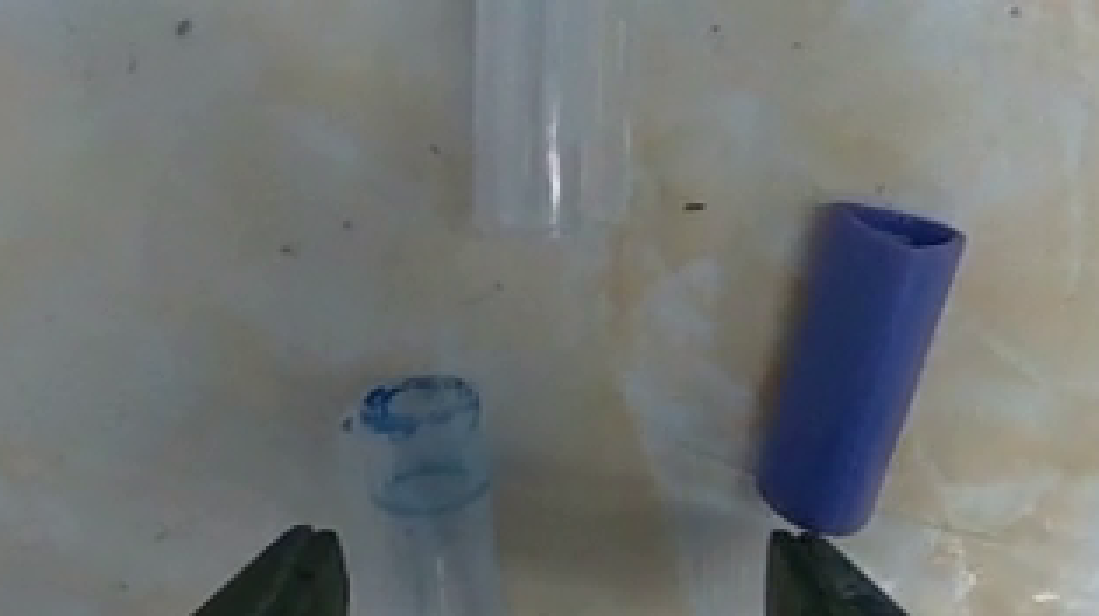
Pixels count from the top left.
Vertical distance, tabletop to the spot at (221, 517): 0.000 m
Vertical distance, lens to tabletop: 0.141 m
